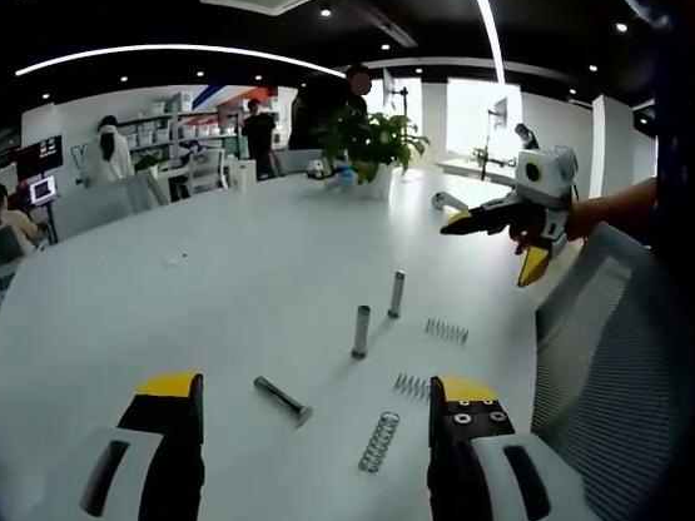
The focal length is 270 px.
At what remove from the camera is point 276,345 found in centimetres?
26.3

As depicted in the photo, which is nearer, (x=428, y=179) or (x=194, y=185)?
(x=428, y=179)

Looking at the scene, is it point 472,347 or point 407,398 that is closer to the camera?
point 407,398

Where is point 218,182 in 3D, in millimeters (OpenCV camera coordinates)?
(-1579, -971, 2893)

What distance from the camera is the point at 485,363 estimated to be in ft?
0.781

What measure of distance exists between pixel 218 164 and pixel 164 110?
275.7 cm

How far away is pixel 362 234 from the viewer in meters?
0.575

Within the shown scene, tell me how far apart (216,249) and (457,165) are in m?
3.396

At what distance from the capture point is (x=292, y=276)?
40.0 cm

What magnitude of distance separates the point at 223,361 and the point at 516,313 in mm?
374

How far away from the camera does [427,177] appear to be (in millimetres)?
1558

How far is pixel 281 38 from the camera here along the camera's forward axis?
3.210 m

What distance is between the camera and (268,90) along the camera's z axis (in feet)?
15.707

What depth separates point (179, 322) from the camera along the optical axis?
0.276 metres

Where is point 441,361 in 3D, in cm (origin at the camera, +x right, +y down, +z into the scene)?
(9.8, 10.3, 24.7)

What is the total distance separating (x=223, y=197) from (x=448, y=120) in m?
4.835

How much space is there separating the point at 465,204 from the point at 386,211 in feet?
0.857

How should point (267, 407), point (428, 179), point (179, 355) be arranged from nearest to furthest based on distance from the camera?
point (267, 407) → point (179, 355) → point (428, 179)

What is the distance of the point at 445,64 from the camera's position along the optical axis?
3.894 meters

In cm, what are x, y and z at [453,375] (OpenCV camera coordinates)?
(10.7, 11.2, 22.9)

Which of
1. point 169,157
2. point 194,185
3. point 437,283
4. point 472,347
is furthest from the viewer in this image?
point 169,157

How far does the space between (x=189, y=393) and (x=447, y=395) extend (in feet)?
0.332

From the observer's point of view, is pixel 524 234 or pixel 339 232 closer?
pixel 524 234
